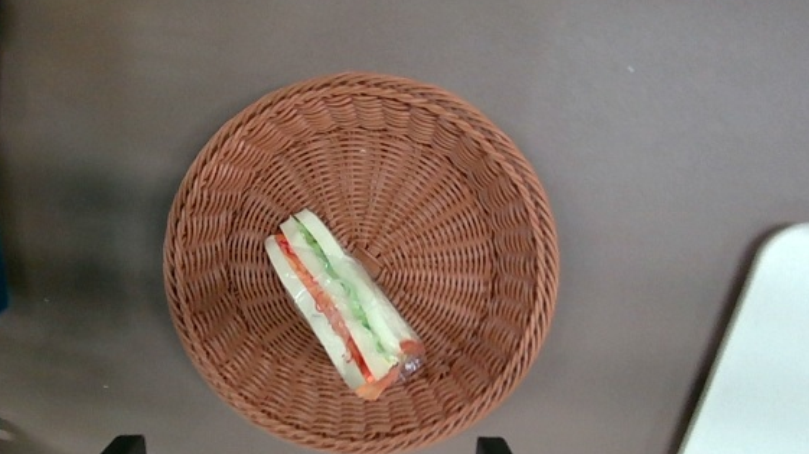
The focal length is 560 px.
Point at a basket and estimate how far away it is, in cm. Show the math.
Position in the image: (498, 172)
Edges: (166, 231), (556, 296)
Size in pixels = sqrt((556 - 166)^2 + (296 - 231)^2) = 395 px
Physical size ≈ 29.0 cm
Distance = focal length * physical size / size in pixels = 560 * 29.0 / 395 = 41.1 cm
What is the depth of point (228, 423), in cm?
51.1
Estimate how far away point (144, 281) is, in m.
0.481
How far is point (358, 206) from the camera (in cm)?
43.9
